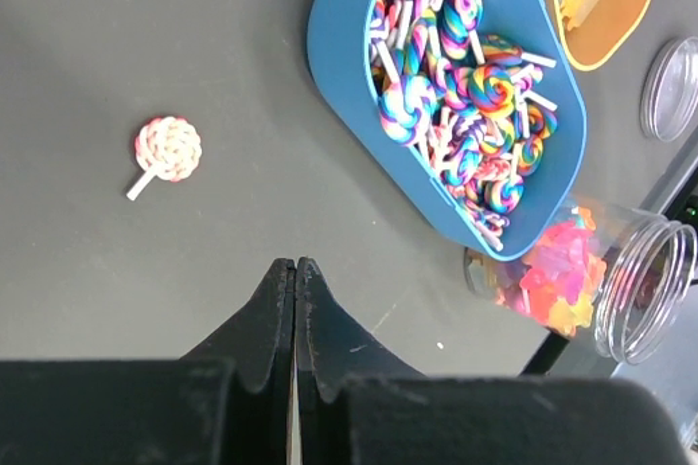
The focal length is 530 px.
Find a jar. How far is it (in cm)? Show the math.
Pixel: (605, 274)
Edges: (550, 329), (605, 205)
Apparent size = √((605 - 550)² + (329 - 205)²) = 136 px
True size ≈ 7.9 cm
Depth = focal length · true size / apparent size = 530 · 7.9 / 136 = 30.8 cm
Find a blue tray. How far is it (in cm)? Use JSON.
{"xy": [517, 15], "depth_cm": 25.5}
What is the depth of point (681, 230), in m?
0.294
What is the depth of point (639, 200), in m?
0.483
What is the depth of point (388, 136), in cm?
21.7
